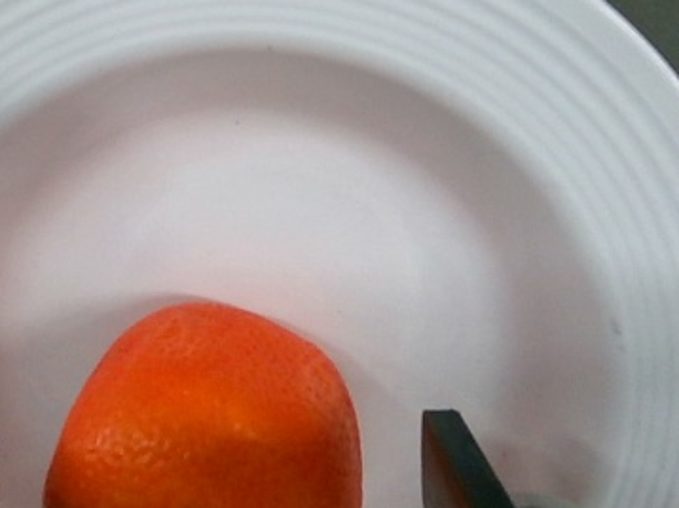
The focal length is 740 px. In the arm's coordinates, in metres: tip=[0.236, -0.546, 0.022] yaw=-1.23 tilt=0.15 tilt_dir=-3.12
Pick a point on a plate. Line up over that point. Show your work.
Plate: pixel (251, 4)
Going straight down, the gripper lands at: (209, 460)
Error right in the picture ≈ 0.012 m
Error up in the picture ≈ 0.099 m
Picture right, in the arm's axes = (cos(yaw), sin(yaw)) = (cos(-1.23), sin(-1.23)) = (0.334, -0.942)
Picture up, in the arm's axes = (-sin(yaw), cos(yaw)) = (0.942, 0.334)
Move = error right × picture right + error up × picture up = 0.012 × (0.334, -0.942) + 0.099 × (0.942, 0.334) = (0.097, 0.022) m
Goal = tip + move = (0.236, -0.546) + (0.097, 0.022) = (0.333, -0.524) m
Distance to move = √(0.097² + 0.022²) = 0.099 m
Lined up already (within 0.02 m)? 0.099 ≥ 0.02, so no
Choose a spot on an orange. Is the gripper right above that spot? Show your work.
Orange: pixel (203, 461)
Going straight down, the gripper lands at: (209, 460)
Error right in the picture ≈ 0.003 m
Error up in the picture ≈ 0.020 m
Picture right, in the arm's axes = (cos(yaw), sin(yaw)) = (cos(-1.23), sin(-1.23)) = (0.334, -0.942)
Picture up, in the arm's axes = (-sin(yaw), cos(yaw)) = (0.942, 0.334)
Move = error right × picture right + error up × picture up = 0.003 × (0.334, -0.942) + 0.020 × (0.942, 0.334) = (0.020, 0.004) m
Goal = tip + move = (0.236, -0.546) + (0.020, 0.004) = (0.256, -0.542) m
Distance to move = √(0.020² + 0.004²) = 0.02040 m
Lined up (within 0.02 m)? 0.02040 ≥ 0.02, so no
